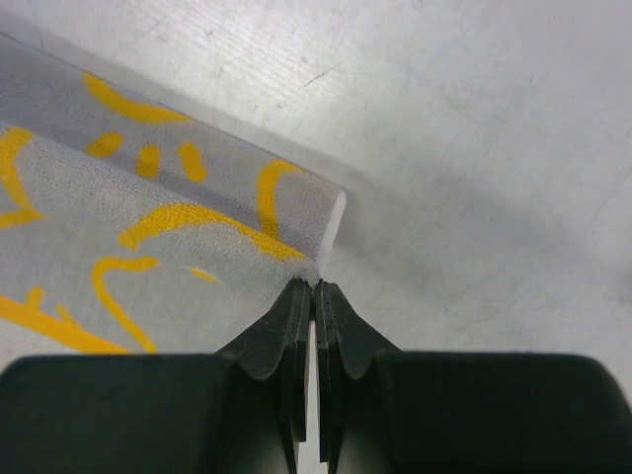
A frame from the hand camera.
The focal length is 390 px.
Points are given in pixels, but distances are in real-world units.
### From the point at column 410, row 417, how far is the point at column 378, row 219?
The distance is about 18.8cm.

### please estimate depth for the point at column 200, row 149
The camera is 20.5cm from the point at column 200, row 149.

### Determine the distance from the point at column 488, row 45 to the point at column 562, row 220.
About 10.1cm.

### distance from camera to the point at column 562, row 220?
20.9cm or so.

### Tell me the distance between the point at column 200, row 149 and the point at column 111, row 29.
About 7.4cm.

